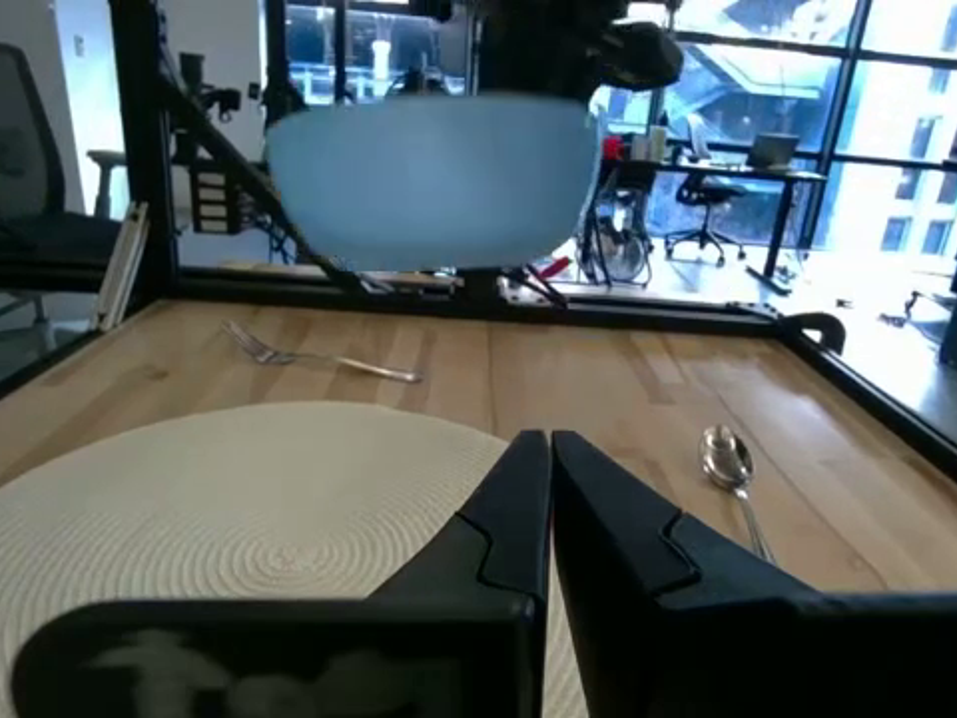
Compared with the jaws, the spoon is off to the right.
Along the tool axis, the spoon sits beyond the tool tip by 32 cm.
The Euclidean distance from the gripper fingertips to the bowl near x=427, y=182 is 19 cm.
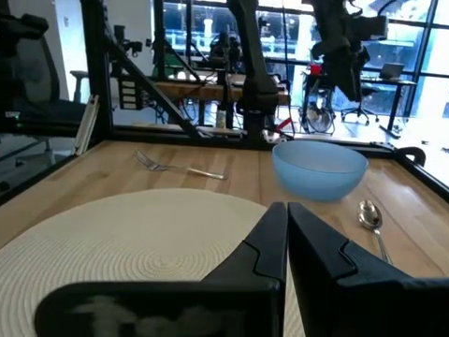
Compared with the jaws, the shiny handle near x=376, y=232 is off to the right.
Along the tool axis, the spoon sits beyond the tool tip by 32 cm.
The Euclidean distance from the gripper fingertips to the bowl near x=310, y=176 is 39 cm.
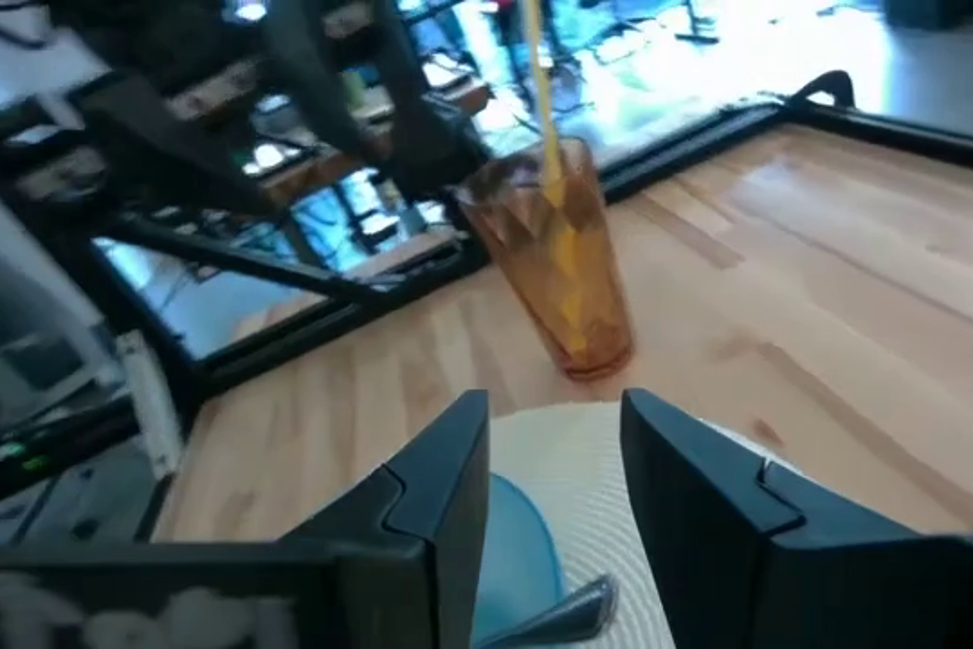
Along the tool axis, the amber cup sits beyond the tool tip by 26 cm.
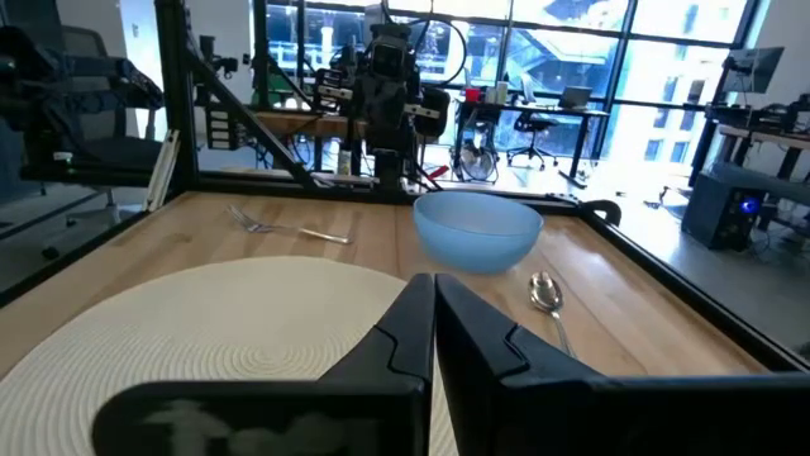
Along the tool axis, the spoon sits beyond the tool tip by 32 cm.
